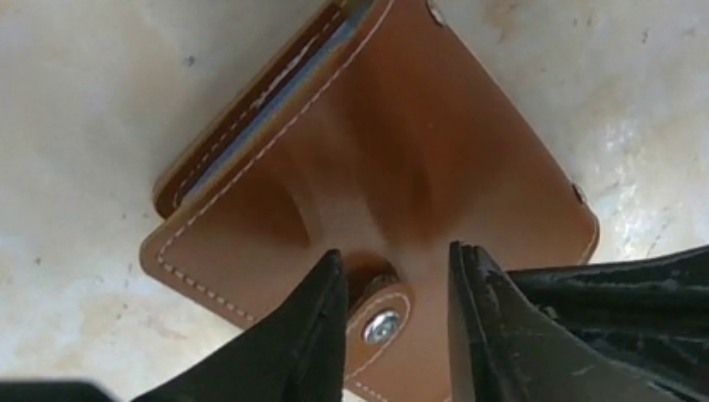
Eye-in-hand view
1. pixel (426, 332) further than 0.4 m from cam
Nope.
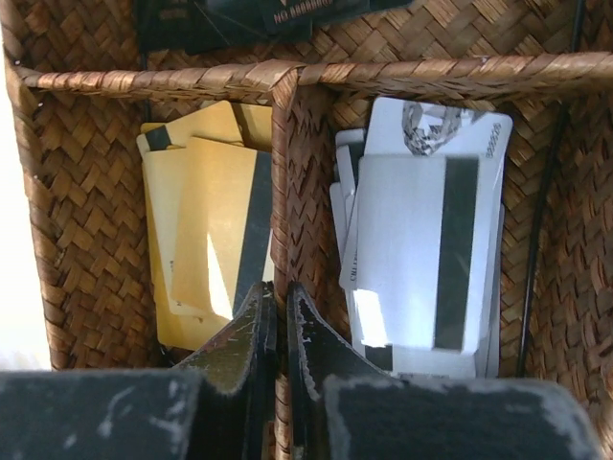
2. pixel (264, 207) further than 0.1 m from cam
Yep.
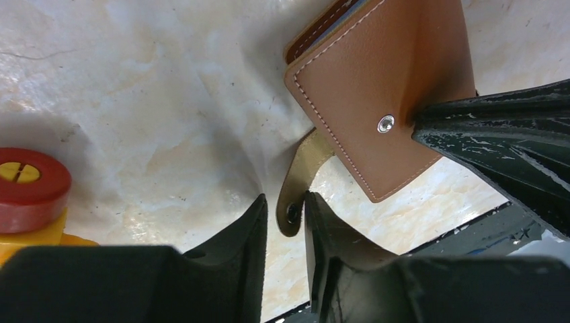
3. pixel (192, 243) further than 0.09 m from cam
Yep.
